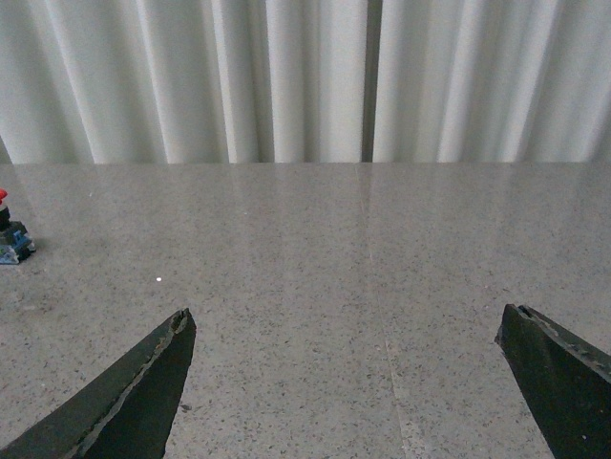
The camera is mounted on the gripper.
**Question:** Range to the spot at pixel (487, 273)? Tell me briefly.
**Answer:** Around 38.6 centimetres.

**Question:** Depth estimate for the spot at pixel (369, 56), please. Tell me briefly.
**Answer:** 61.6 centimetres from the camera.

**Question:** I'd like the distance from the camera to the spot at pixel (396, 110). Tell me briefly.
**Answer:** It's about 64.8 centimetres away.

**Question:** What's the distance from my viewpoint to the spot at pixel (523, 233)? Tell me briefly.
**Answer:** The spot at pixel (523, 233) sits about 45.4 centimetres away.

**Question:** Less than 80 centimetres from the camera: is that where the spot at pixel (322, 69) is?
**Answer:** yes

